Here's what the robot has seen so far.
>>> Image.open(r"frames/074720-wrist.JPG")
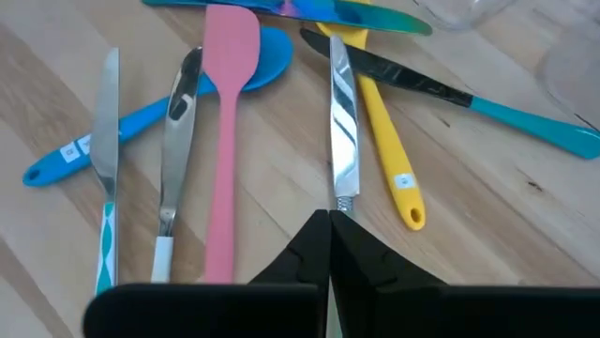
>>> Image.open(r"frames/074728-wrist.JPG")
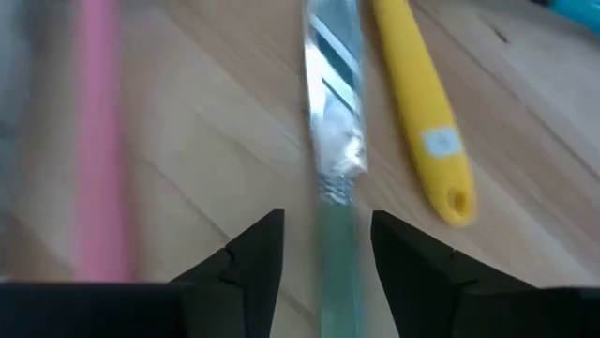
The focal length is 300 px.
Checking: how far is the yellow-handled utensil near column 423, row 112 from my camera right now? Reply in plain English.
Somewhere near 0.113 metres.
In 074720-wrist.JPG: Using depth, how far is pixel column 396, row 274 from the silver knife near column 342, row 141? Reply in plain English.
About 0.146 metres, straight-line.
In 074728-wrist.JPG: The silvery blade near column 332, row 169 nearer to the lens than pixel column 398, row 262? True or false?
false
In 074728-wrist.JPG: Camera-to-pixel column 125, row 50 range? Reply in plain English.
Its depth is about 0.114 metres.
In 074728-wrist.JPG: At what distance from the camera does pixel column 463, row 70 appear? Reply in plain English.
Roughly 0.128 metres.
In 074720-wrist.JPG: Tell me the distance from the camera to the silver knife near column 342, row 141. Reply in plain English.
Close to 0.203 metres.
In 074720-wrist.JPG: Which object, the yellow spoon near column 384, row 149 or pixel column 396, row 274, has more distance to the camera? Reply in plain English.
The farther one is the yellow spoon near column 384, row 149.
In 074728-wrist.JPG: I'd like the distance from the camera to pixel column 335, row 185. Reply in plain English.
It's about 0.116 metres away.
